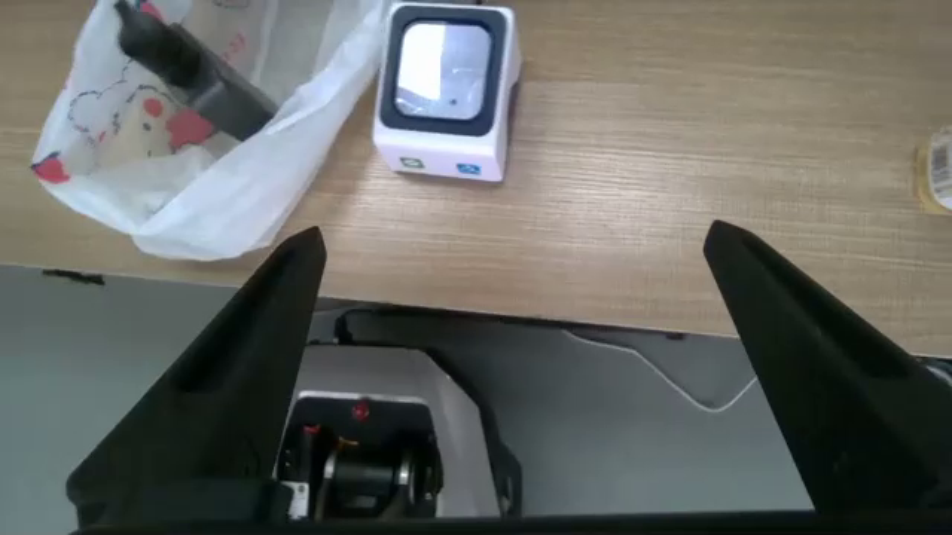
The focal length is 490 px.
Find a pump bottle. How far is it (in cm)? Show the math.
Position in the image: (189, 67)
Endpoints: (172, 87), (204, 47)
Span in the image = sqrt((204 - 172)^2 + (87 - 47)^2) = 51 px
Real span: about 3.6 cm
Depth = focal length * real span / span in the image = 490 * 3.6 / 51 = 34.6 cm
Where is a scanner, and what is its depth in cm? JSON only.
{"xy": [444, 91], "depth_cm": 33.7}
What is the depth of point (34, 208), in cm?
44.1
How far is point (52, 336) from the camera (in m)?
1.238
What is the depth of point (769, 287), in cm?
9.2
